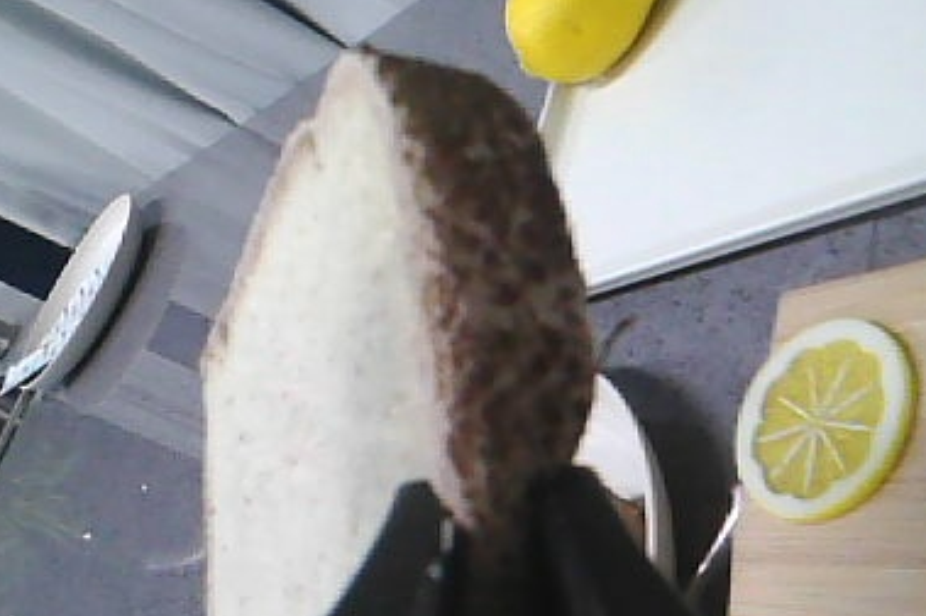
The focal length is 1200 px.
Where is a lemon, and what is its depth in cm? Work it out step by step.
Pixel: (827, 411)
Endpoints: (792, 520), (858, 320)
Apparent span = √((858 − 792)² + (520 − 320)²) = 211 px
True span ≈ 5.7 cm
Depth = focal length × true span / apparent span = 1200 × 5.7 / 211 = 32.4 cm
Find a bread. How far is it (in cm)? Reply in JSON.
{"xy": [404, 338], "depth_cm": 12.0}
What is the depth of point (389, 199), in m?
0.120
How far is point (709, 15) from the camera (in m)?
0.507
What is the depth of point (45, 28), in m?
1.026
